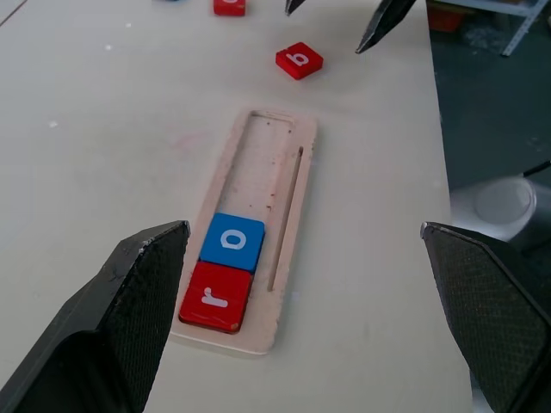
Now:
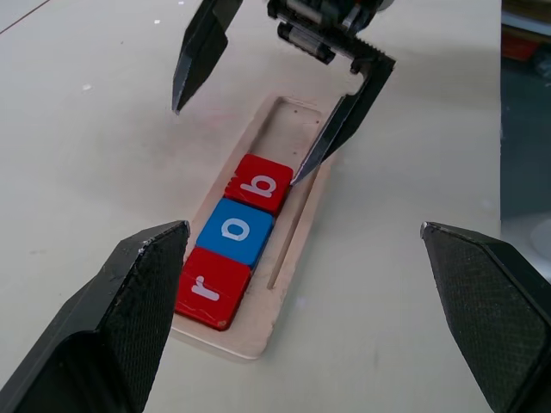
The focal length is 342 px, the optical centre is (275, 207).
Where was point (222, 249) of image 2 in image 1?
[224, 259]
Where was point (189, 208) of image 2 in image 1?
hidden
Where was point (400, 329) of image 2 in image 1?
[384, 309]
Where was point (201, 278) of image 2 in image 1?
[208, 289]
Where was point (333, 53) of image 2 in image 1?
moved
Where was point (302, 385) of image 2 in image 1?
[309, 369]
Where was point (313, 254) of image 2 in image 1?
[303, 253]
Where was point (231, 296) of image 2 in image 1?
[238, 301]
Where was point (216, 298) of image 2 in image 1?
[225, 304]
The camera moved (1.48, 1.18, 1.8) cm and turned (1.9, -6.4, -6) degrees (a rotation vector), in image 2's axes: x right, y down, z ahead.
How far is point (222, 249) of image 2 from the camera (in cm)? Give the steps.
Match in image 1: (224, 259)
Lens distortion: small
With the camera's turn undone = (224, 259) rotated by (-1.9, 6.4, 6) degrees = (257, 266)
Shift in x = 257 - 222 = 35 px
Pixels from centre = 257 - 275 = -18 px
Depth = (focal length * move right - pixels from centre * move ahead) / shift = (342 * 1.48 - (-18) * 1.8) / 35 = (506.16 - (-32.4)) / 35 = 538.56 / 35 = 15.4 cm
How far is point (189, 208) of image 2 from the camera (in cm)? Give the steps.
Match in image 1: hidden, so can't triangulate
Depth ≈ 18.7 cm
